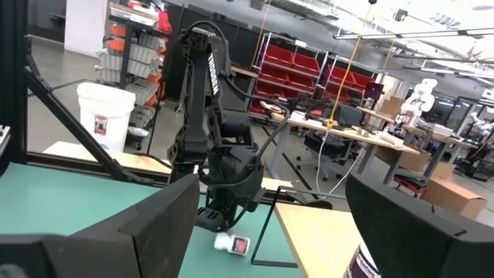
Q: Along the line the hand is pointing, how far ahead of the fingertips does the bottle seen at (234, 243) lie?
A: 29.5 centimetres
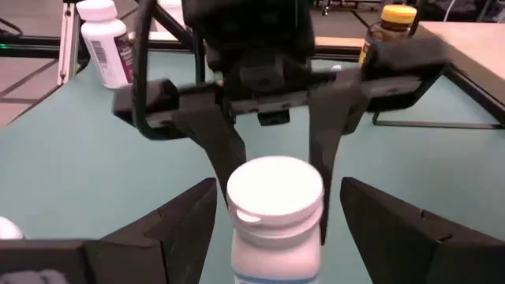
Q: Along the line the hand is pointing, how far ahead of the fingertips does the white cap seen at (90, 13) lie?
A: 31.7 centimetres
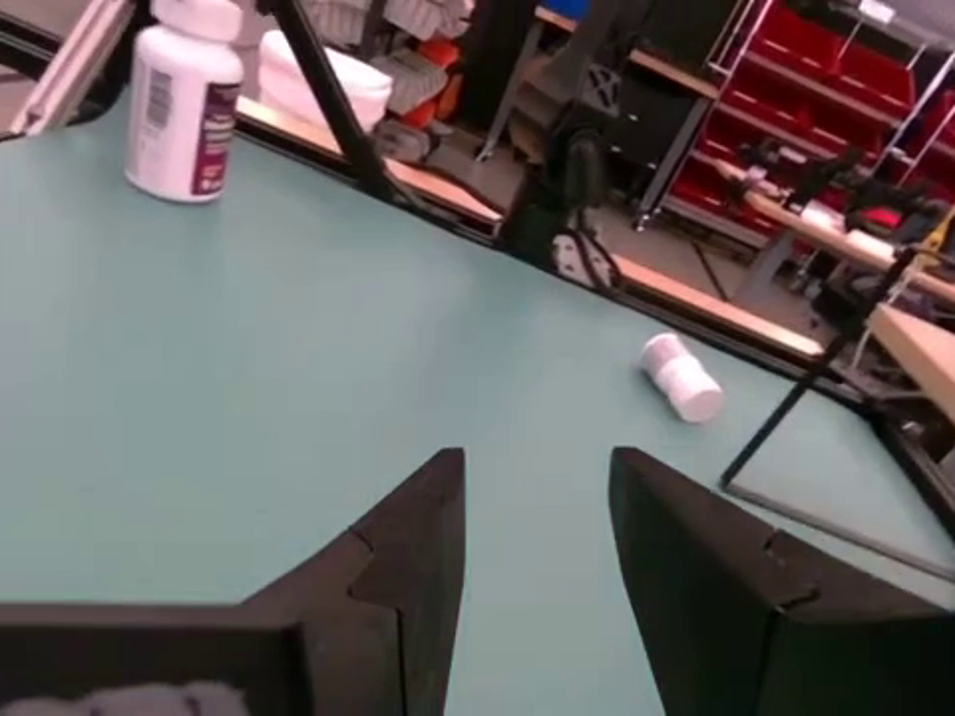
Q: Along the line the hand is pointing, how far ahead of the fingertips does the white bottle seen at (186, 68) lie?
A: 34.1 centimetres
